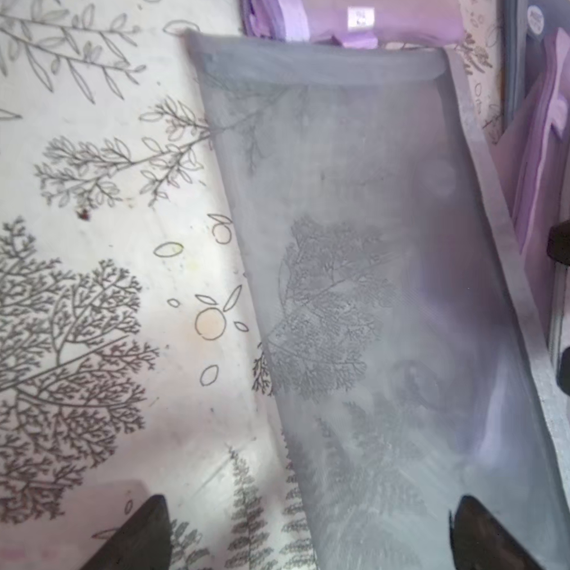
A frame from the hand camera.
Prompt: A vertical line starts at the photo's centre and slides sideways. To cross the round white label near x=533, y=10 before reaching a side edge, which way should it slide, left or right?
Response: right

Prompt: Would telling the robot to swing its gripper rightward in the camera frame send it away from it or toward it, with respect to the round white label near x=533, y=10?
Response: toward it

